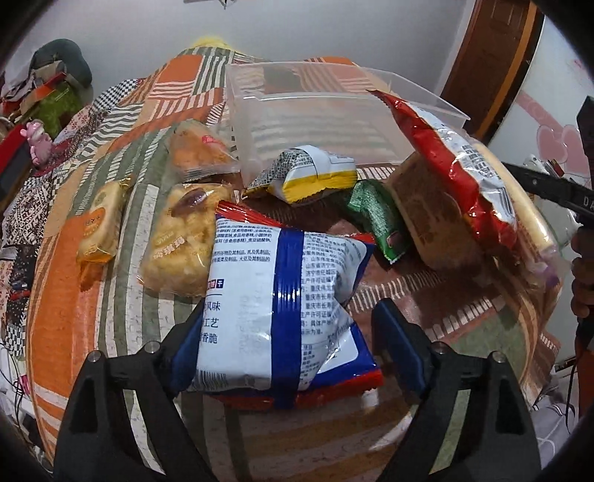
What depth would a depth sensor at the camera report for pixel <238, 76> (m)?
Roughly 0.213 m.

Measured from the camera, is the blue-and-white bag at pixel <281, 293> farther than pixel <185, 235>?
No.

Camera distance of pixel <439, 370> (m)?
Roughly 0.055 m.

